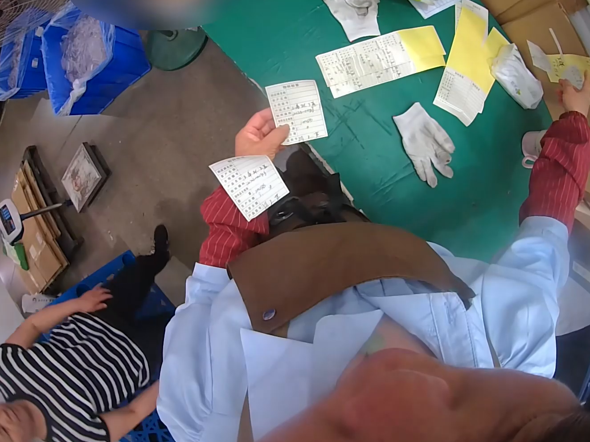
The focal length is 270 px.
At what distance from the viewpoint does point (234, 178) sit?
33.8 centimetres

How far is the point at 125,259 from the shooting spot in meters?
1.508

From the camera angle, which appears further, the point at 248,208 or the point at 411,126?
the point at 411,126

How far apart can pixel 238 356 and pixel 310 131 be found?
1.004 feet

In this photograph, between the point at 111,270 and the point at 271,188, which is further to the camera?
the point at 111,270

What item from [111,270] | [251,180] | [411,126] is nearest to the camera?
[251,180]

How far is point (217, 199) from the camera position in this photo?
0.343m

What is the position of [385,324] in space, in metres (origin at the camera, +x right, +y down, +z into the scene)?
(0.077, 0.088, 0.211)

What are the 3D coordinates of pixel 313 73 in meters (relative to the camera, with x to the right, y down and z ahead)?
(0.041, -0.301, 0.500)

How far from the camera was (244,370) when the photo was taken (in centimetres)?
18.8

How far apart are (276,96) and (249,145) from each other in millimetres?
81

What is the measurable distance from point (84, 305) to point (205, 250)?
2.482 ft

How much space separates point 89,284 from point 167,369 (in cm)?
140.6

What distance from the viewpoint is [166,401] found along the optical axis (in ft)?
0.569

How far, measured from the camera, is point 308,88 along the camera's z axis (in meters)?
0.340

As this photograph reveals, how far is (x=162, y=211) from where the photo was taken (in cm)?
151.5

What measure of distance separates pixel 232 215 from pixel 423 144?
415 millimetres

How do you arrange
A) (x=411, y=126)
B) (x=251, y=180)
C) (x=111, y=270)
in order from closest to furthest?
(x=251, y=180) < (x=411, y=126) < (x=111, y=270)

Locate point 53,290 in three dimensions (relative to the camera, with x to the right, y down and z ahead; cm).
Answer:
(-233.8, 72.5, 181.8)

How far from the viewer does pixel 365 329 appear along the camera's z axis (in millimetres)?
190

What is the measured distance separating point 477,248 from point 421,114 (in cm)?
37.5

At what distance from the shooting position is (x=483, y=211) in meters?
0.561
